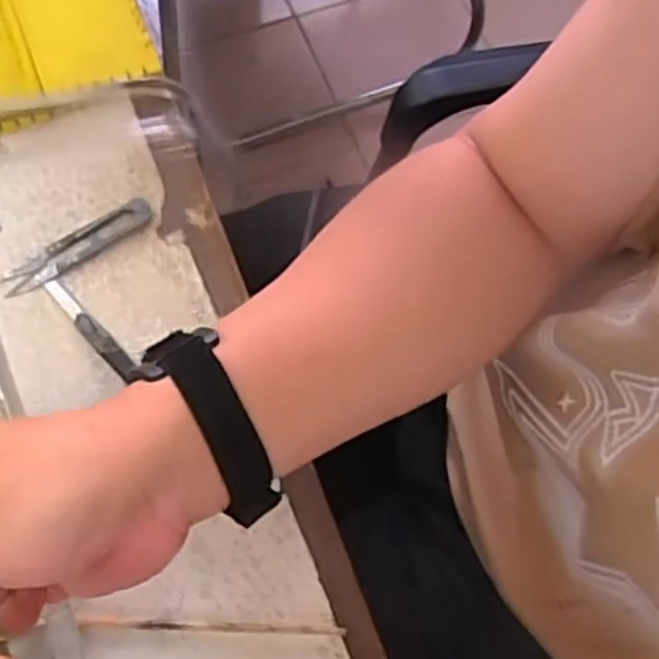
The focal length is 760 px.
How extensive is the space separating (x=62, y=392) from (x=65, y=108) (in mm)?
196

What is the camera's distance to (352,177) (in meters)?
1.339

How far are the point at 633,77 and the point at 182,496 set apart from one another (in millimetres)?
231

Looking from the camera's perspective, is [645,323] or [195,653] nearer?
[645,323]

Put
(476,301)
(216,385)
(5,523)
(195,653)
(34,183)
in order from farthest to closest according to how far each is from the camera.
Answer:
1. (34,183)
2. (195,653)
3. (476,301)
4. (216,385)
5. (5,523)

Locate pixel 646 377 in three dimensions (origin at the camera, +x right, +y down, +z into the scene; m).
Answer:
(0.137, 0.021, 0.335)

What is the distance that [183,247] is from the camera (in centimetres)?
48.5

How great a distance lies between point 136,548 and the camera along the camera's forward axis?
0.279 m

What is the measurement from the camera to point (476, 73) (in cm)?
58.3

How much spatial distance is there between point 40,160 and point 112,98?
0.064m

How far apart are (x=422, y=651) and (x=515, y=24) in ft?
4.324

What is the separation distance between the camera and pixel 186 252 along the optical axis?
0.482m

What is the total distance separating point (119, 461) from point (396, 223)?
0.167 meters

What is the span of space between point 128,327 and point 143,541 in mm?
214

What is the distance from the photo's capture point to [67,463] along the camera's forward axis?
10.19 inches

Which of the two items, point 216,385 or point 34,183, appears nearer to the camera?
point 216,385

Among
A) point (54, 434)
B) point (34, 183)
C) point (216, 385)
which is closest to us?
point (54, 434)

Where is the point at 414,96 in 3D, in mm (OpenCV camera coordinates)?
(64, -176, 588)

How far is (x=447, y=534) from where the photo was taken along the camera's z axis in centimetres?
52.9

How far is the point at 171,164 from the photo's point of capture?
0.505 metres

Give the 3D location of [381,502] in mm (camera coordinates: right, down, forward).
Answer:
(36, 122, 532)

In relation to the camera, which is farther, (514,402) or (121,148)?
(121,148)

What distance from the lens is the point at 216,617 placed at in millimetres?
397
